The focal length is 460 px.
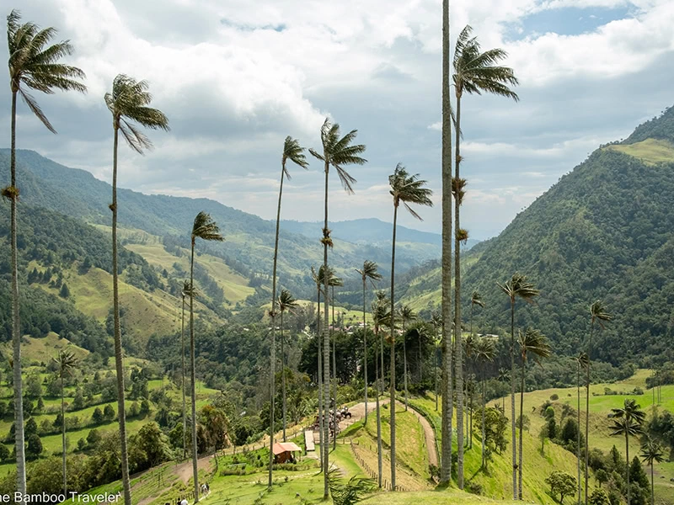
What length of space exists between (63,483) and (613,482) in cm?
8555

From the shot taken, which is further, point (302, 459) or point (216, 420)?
point (216, 420)

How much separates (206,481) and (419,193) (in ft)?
105

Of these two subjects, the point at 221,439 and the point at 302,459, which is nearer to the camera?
the point at 302,459

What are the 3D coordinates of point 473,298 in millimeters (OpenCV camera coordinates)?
(15764, 5301, 53373)

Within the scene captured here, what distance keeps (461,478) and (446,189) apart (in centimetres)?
1423

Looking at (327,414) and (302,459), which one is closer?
(327,414)

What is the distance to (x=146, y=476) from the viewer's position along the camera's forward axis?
175 ft

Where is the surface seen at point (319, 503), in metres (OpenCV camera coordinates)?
(-0.91, 13.45, 24.84)

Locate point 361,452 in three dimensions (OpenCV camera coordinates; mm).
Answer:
(2299, 18974, 43968)

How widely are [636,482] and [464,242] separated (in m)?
81.0

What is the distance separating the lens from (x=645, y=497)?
7588 centimetres

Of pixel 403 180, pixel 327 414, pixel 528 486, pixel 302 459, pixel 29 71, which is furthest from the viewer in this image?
pixel 528 486

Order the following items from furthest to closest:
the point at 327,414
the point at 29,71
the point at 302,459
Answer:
1. the point at 302,459
2. the point at 327,414
3. the point at 29,71

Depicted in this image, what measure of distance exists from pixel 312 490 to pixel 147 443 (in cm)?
4154

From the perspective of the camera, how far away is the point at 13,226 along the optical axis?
17873mm

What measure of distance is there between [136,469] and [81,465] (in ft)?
60.3

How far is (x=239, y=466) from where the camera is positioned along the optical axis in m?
43.4

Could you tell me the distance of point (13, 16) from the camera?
55.9ft

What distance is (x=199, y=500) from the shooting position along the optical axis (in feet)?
110

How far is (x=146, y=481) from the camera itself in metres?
50.8

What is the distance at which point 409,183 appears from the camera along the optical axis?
86.6 feet

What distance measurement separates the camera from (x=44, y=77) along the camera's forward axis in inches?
691
